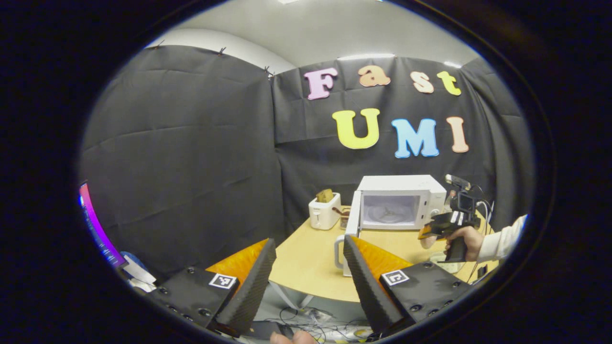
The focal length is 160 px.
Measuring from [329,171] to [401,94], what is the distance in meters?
0.944

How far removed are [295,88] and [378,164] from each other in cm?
104.1

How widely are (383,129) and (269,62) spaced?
2.687 m

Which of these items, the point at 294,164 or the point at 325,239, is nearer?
the point at 325,239

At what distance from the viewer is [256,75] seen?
1050mm

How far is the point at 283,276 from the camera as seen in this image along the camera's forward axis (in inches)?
18.25

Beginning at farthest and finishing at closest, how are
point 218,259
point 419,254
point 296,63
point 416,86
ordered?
point 296,63 > point 416,86 > point 218,259 > point 419,254

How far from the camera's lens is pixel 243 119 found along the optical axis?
960 millimetres

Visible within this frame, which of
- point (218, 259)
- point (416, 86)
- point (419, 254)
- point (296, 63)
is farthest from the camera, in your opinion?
point (296, 63)

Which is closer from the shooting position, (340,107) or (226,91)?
(226,91)

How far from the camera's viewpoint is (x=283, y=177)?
133.0cm

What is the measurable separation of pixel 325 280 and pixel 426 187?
654 mm

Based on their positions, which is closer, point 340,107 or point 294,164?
point 340,107

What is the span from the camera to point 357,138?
1.066 m

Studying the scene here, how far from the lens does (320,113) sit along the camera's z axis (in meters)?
1.145

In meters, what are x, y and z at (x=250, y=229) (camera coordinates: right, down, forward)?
(-0.380, 0.424, 0.941)

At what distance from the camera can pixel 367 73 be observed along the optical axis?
36.94 inches

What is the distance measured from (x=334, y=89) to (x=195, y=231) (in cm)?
148.7

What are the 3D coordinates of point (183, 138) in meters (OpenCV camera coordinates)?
(-0.638, -0.214, 0.590)

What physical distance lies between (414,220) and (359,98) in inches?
40.70

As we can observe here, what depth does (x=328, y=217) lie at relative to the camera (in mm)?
795

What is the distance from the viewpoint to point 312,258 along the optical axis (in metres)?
0.574

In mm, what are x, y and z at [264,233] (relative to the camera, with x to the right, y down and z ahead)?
(-310, 507, 1047)
